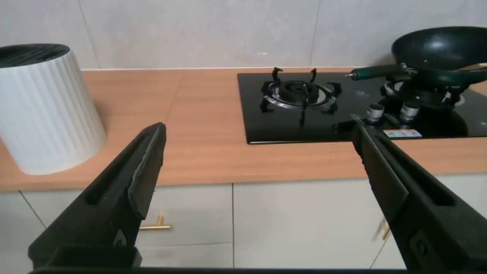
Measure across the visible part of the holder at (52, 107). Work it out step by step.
Physical span ≈ 23.2 cm
Edges: (52, 43), (52, 173)
Span in the image = 173 - 43 = 130 px
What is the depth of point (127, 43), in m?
0.838
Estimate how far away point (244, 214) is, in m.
0.515
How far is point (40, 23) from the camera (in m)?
0.788
